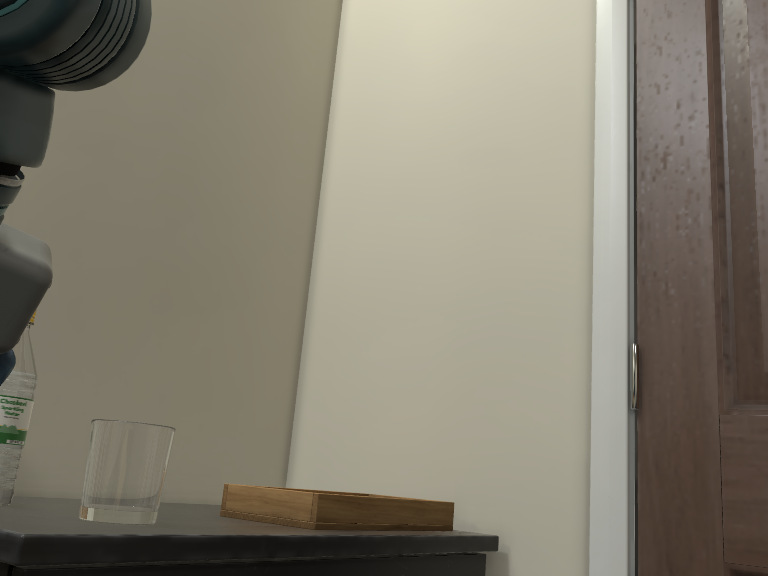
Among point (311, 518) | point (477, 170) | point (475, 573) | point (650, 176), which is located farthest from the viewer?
point (477, 170)

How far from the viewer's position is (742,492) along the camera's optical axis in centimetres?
89.8

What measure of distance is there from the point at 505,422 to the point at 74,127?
0.782m

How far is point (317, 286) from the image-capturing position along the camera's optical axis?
1440mm

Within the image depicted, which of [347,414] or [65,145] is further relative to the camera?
[347,414]

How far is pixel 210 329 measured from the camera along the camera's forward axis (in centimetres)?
124.8

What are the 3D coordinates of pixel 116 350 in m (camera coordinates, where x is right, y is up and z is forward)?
(-0.404, -0.094, 1.104)

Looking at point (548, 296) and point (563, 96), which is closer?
point (548, 296)

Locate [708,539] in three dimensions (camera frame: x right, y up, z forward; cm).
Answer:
(40.3, -31.2, 90.7)

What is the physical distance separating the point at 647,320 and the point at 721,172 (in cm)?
23.2

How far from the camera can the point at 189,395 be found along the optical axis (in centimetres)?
120.2

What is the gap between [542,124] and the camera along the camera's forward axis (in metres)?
1.215

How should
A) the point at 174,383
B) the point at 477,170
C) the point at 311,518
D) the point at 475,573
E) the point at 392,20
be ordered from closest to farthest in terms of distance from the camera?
the point at 311,518 < the point at 475,573 < the point at 174,383 < the point at 477,170 < the point at 392,20

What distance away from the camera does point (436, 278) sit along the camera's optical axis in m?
1.266

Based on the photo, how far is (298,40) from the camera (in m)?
1.495

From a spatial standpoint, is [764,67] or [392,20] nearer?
[764,67]

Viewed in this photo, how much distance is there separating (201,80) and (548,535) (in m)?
0.937

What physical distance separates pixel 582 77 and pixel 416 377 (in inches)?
22.24

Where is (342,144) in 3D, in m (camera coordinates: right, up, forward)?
(-0.085, 0.295, 1.503)

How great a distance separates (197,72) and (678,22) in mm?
793

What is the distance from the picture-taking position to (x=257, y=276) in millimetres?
1346

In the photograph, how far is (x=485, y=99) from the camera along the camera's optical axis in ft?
4.276

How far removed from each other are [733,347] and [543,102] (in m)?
0.509
